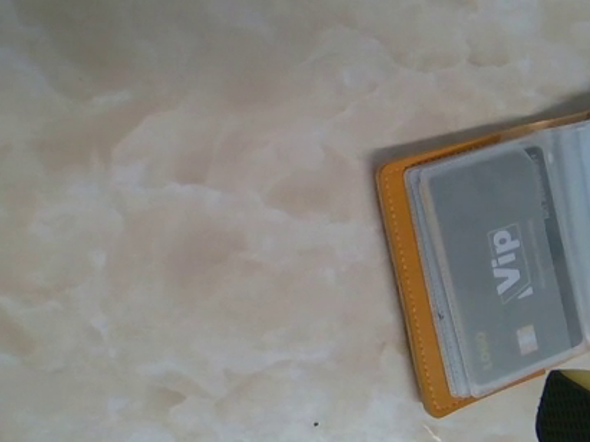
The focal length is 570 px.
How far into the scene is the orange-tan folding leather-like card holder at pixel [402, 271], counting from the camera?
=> Roughly 8.8 inches
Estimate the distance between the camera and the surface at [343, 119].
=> Roughly 8.5 inches
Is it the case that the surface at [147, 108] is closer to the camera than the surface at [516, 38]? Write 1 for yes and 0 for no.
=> 1
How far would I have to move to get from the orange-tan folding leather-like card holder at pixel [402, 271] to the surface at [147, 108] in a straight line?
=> Roughly 4.5 inches
